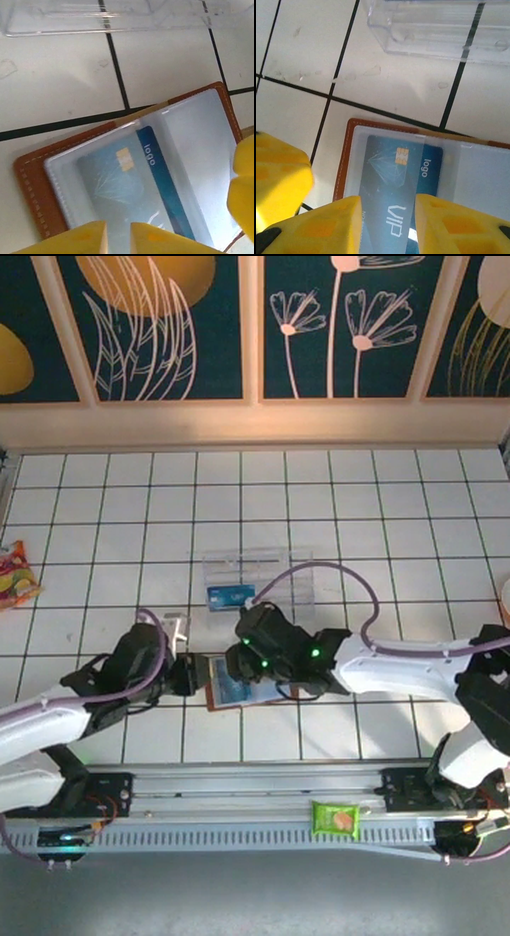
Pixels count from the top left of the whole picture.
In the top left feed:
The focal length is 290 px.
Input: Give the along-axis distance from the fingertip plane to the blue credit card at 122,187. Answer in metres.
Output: Around 0.048m forward.
